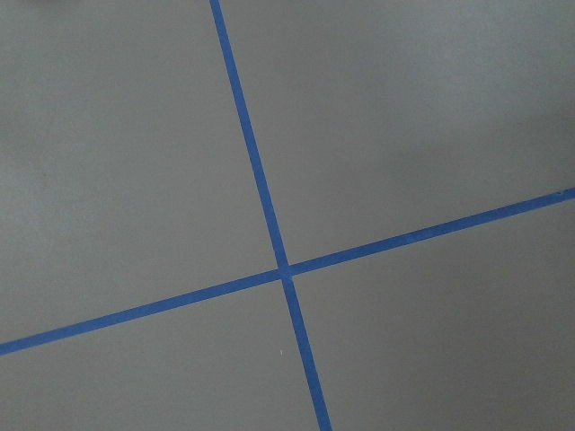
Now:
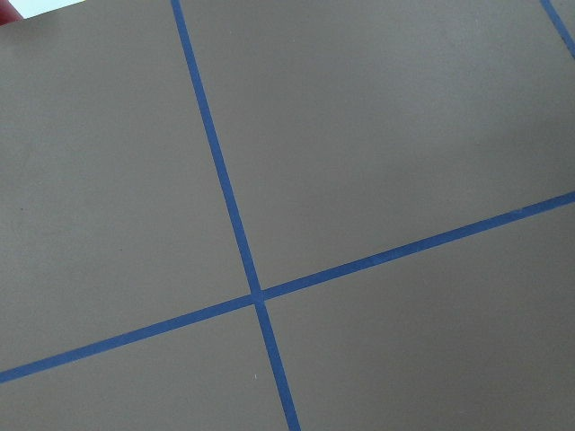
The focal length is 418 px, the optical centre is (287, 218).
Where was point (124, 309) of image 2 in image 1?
[148, 279]
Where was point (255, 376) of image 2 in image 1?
[281, 352]
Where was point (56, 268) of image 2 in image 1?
[79, 235]
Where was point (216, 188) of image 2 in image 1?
[245, 159]
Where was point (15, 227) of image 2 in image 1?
[38, 193]
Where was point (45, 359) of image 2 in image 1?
[67, 327]
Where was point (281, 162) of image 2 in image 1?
[312, 135]
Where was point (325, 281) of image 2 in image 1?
[355, 258]
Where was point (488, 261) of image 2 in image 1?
[526, 244]
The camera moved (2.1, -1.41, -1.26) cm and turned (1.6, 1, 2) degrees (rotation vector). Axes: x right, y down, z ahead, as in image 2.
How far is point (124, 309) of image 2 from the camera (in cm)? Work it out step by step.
Match in image 1: (148, 279)
Lens distortion: small
Without the rotation = (148, 279) rotated by (-1.6, -1, -2) degrees = (142, 296)
Shift in x = 142 - 124 = 18 px
Pixels from centre = 142 - 287 = -145 px
Depth = (focal length · move right - pixels from centre · move ahead) / shift = (418 · 2.1 - (-145) · (-1.26)) / 18 = (877.8 - 182.7) / 18 = 695.1 / 18 = 38.6 cm
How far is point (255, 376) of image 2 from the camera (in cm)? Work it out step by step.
Match in image 1: (281, 352)
Lens distortion: small
Without the rotation = (281, 352) rotated by (-1.6, -1, -2) degrees = (279, 365)
Shift in x = 279 - 255 = 24 px
Pixels from centre = 279 - 287 = -8 px
Depth = (focal length · move right - pixels from centre · move ahead) / shift = (418 · 2.1 - (-8) · (-1.26)) / 24 = (877.8 - 10.08) / 24 = 867.72 / 24 = 36.2 cm
